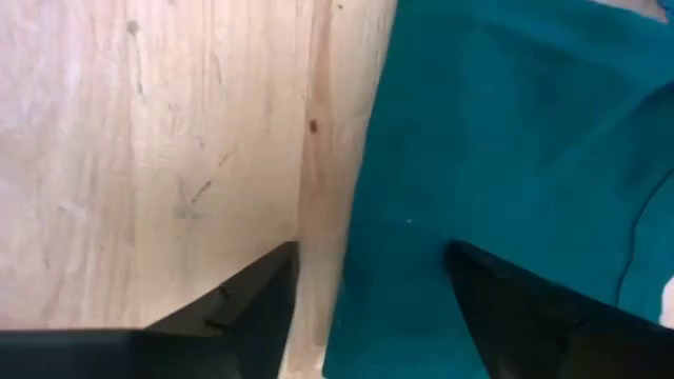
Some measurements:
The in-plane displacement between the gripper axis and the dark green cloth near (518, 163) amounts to 1.8 inches to the right and 1.1 inches up.
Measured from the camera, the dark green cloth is 4.1 inches away.
